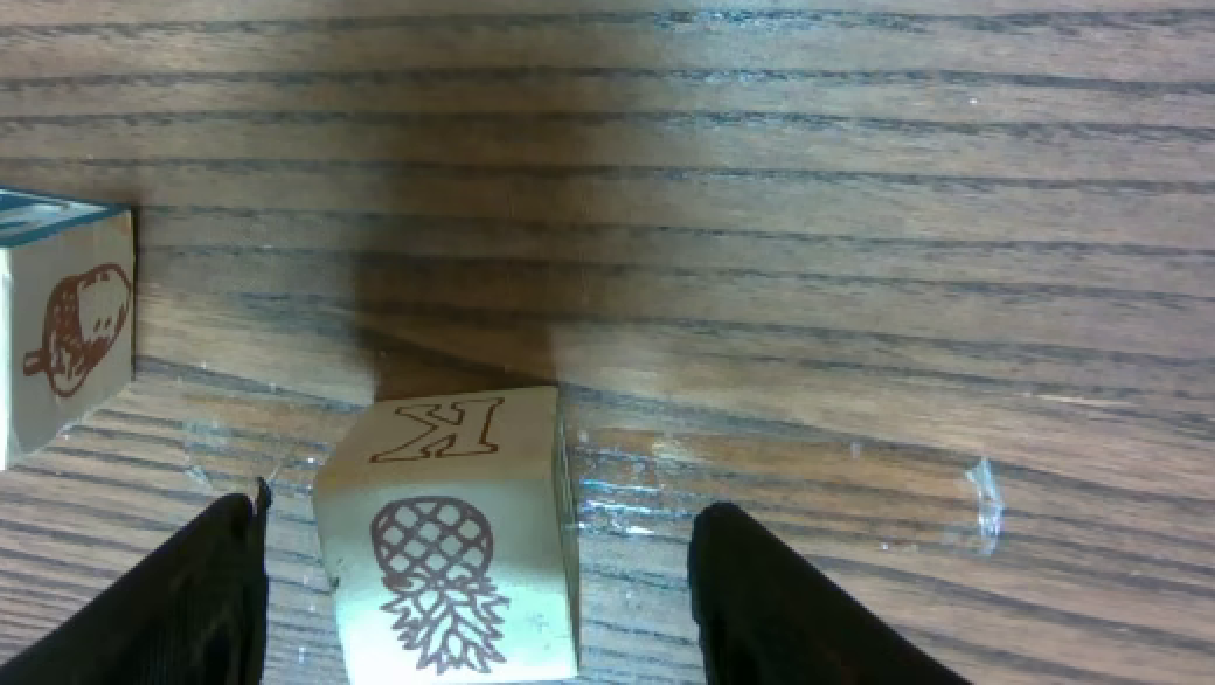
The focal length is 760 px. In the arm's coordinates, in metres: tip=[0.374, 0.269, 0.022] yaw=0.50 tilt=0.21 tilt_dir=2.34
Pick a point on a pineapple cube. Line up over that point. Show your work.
Pineapple cube: at (447, 538)
Spot straight below the gripper: (496, 539)
Gap right in the image ≈ -0.006 m
Gap up in the image ≈ 0.002 m
Image right, in the arm's axes = (cos(yaw), sin(yaw)) = (cos(0.50), sin(0.50)) = (0.878, 0.479)
Image up, in the arm's axes = (-sin(yaw), cos(yaw)) = (-0.479, 0.878)
Move = gap right × image right + gap up × image up = -0.006 × (0.878, 0.479) + 0.002 × (-0.479, 0.878) = (-0.006, -0.001) m
Target = tip + move = (0.374, 0.269) + (-0.006, -0.001) = (0.368, 0.268) m
Length of the move = √((-0.006)² + (-0.001)²) = 0.006 m
Lined up already (within 0.02 m)? 0.006 < 0.02, so yes
